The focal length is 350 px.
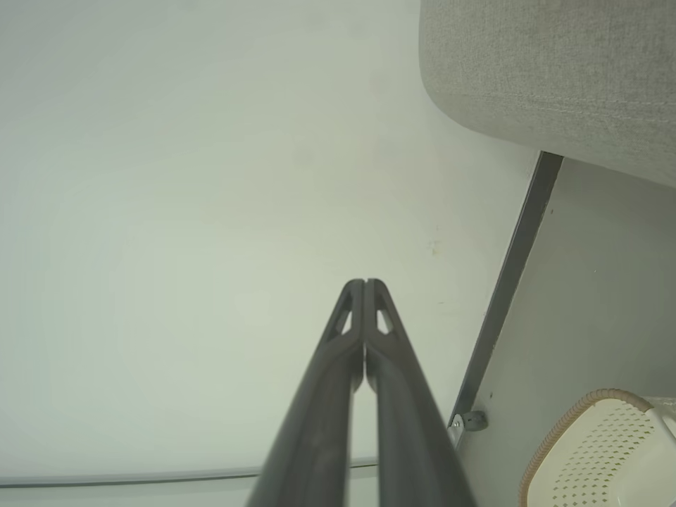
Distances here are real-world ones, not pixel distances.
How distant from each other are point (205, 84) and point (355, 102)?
0.207 meters

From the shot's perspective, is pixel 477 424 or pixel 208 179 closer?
pixel 208 179

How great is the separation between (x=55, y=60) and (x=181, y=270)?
0.320 m

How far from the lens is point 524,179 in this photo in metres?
0.602

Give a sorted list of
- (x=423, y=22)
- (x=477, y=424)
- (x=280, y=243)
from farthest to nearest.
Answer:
(x=477, y=424) > (x=280, y=243) > (x=423, y=22)

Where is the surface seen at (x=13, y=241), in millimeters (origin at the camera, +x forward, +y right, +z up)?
(559, -491, 17)

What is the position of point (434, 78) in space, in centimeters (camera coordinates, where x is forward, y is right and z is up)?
(39.1, 10.9, 19.8)

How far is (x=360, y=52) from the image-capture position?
50.1cm

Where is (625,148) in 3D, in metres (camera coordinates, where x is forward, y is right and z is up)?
(0.174, 0.159, 0.059)

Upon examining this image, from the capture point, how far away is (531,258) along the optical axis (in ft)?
2.187

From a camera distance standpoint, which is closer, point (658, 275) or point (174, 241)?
point (658, 275)

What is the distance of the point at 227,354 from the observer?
71.2 cm

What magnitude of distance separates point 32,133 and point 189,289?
0.300 m

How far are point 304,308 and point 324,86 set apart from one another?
39.0cm

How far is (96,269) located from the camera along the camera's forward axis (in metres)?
0.597

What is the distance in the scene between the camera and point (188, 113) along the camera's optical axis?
51.9 cm

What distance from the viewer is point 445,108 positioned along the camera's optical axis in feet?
1.379

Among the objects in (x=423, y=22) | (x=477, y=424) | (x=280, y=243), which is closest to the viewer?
(x=423, y=22)

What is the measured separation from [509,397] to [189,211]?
2.409 feet

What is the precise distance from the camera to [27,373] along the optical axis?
66.4 centimetres

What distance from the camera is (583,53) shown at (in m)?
0.166

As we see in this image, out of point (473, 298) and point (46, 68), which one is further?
point (473, 298)

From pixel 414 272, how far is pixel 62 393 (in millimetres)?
734
